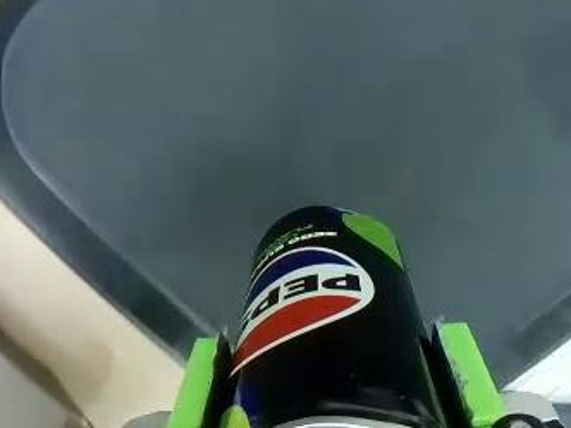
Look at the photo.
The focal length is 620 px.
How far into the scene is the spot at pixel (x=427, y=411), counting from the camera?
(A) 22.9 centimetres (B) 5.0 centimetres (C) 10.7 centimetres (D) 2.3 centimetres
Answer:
C
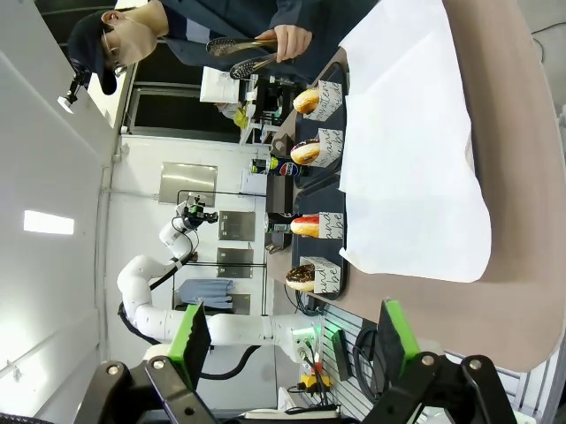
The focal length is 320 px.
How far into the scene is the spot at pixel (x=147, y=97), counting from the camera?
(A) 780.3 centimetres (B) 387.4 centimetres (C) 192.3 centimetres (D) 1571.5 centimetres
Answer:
B
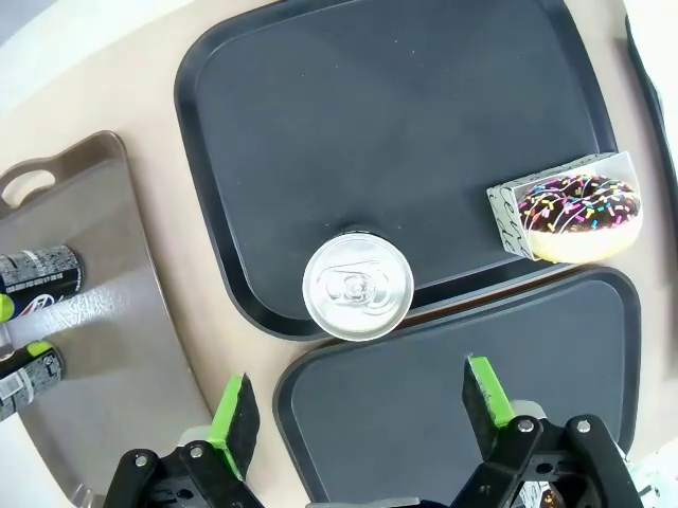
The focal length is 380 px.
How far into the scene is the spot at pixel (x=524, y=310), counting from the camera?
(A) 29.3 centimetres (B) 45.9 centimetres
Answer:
A
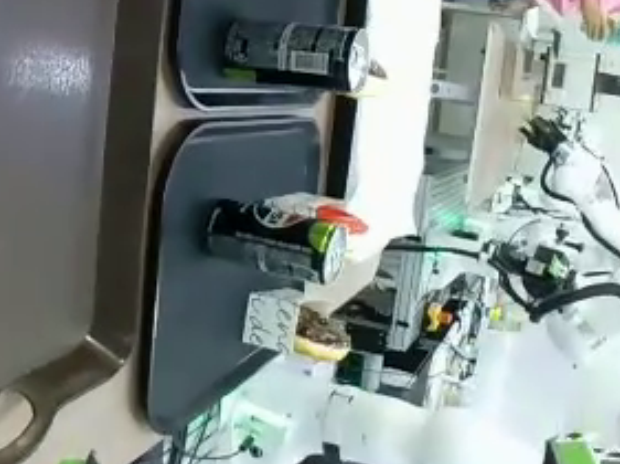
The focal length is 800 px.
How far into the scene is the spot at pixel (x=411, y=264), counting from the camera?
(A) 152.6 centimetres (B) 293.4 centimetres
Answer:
B
